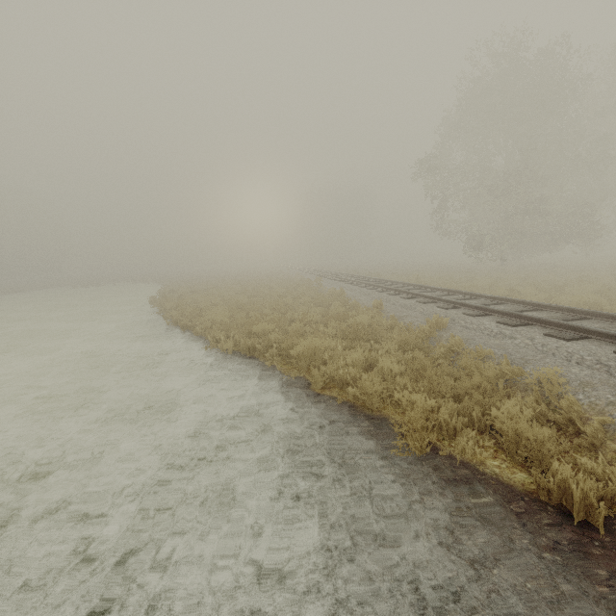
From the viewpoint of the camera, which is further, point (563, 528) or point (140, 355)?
point (140, 355)

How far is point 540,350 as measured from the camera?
5.68m

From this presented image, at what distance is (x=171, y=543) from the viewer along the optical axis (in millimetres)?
3074

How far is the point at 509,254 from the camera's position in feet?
103

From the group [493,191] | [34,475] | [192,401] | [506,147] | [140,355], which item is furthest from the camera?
[506,147]

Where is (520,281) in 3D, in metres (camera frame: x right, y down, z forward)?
(12.32, -1.54, 17.88)

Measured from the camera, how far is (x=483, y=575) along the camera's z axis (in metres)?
2.48

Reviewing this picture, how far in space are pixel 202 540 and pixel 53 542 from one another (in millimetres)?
1623

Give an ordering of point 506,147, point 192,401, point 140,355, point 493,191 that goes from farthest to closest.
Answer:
point 506,147 → point 493,191 → point 140,355 → point 192,401

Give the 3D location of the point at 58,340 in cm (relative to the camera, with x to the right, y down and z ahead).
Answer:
(-1011, 131, 1247)

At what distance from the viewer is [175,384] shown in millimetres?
6918

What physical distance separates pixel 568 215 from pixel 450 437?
96.3ft

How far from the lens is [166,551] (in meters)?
3.00

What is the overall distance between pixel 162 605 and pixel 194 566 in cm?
34

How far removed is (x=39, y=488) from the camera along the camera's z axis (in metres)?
4.06

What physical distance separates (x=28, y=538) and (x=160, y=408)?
265cm

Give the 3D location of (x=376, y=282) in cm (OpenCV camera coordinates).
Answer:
(405, -150, 1811)

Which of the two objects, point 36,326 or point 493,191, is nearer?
point 36,326

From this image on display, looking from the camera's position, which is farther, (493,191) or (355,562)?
(493,191)

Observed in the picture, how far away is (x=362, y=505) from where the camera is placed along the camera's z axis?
3.27m
